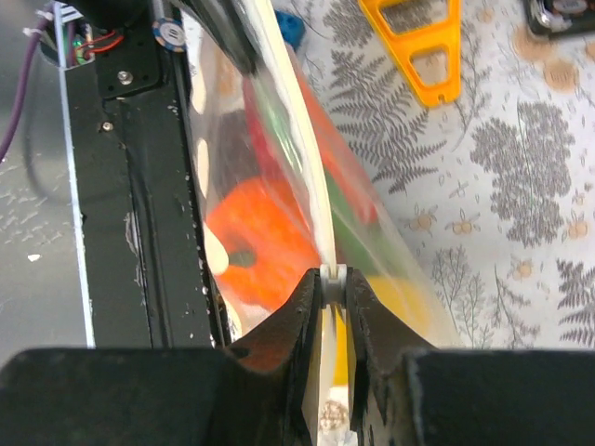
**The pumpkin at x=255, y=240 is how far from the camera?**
Maybe 19.2 centimetres.

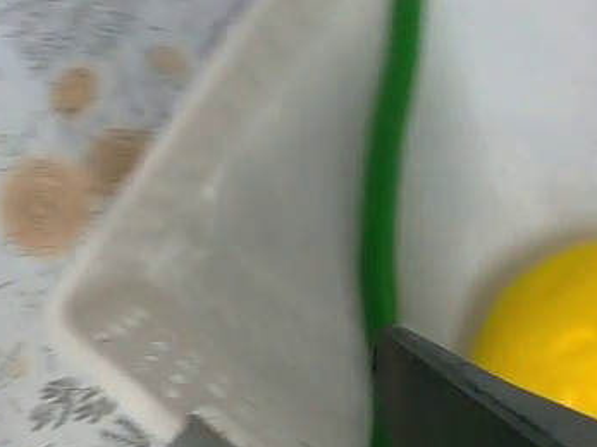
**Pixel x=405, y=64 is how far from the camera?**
Maybe 32.3 centimetres.

